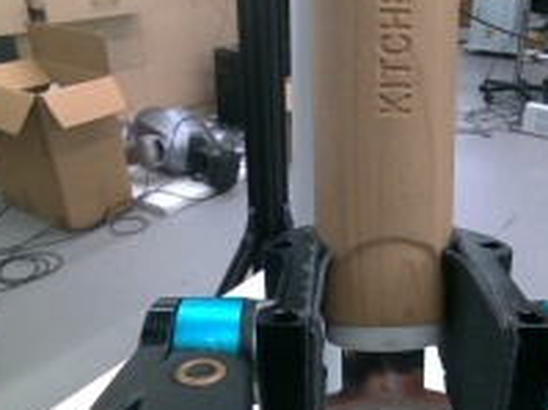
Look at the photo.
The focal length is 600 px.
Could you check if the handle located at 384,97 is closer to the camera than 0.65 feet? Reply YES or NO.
YES
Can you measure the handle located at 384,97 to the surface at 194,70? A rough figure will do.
11 feet
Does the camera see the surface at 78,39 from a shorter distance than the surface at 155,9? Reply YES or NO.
YES
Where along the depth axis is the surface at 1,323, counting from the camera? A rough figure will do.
6 feet
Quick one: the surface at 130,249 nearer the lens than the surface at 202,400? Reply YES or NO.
NO
